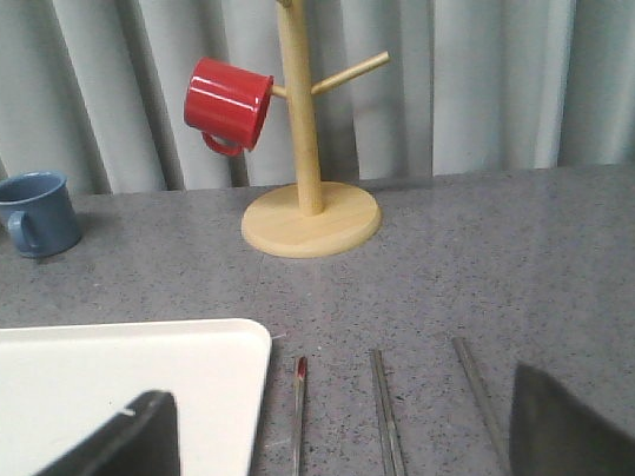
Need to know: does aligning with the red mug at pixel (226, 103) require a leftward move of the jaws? yes
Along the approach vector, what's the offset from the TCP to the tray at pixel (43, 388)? Measured along the approach axis, the fingertips are short of the tray at pixel (43, 388) by 10.7 inches.
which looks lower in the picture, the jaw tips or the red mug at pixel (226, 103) In the picture, the jaw tips appear lower than the red mug at pixel (226, 103).
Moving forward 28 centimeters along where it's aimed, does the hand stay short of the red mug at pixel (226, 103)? yes
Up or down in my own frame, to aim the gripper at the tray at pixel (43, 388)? For pointing at the tray at pixel (43, 388), the required vertical shift in the gripper's frame is down.
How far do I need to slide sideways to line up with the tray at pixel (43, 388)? I need to move sideways to line up with the tray at pixel (43, 388), and the move is 8.7 inches to the left.
